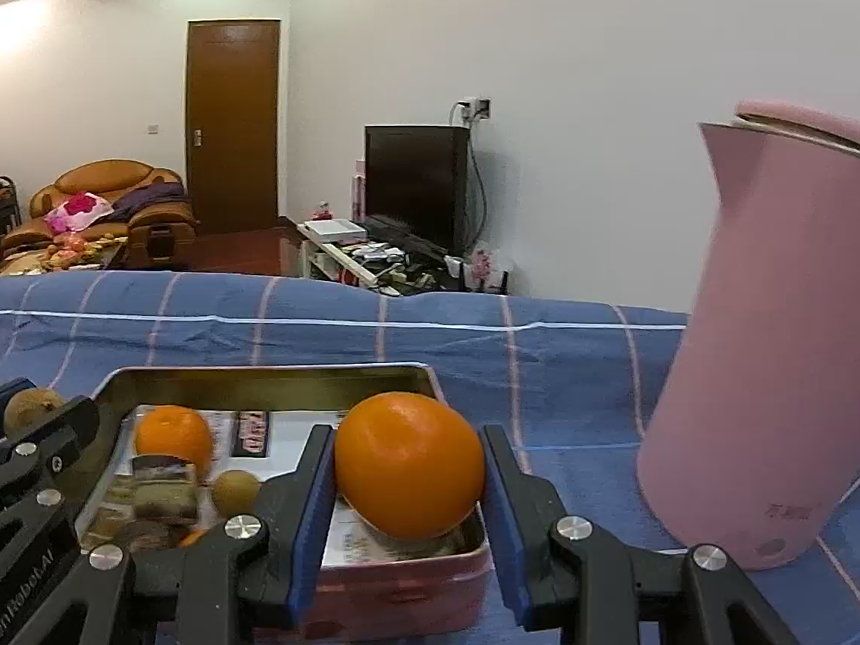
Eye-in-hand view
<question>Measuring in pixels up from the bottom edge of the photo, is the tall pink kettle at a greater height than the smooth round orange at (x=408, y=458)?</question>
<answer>yes</answer>
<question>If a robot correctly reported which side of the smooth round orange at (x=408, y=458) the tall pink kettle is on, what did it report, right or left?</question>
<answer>right</answer>
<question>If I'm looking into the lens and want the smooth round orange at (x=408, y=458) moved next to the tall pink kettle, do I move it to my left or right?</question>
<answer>left</answer>
